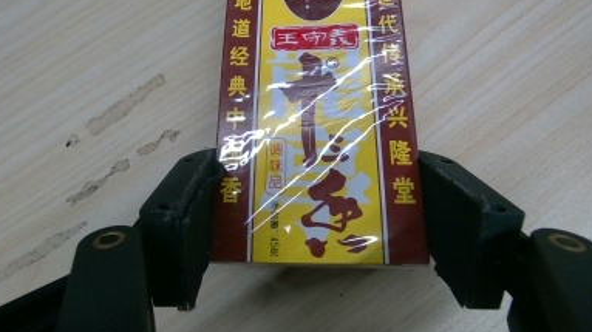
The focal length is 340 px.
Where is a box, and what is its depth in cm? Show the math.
Location: (319, 204)
Endpoints: (220, 116), (413, 116)
Apparent size = 413 - 220 = 193 px
Physical size ≈ 5.2 cm
Depth = focal length × physical size / apparent size = 340 × 5.2 / 193 = 9.2 cm
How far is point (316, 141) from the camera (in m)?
0.088
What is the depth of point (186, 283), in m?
0.068
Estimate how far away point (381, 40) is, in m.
0.095
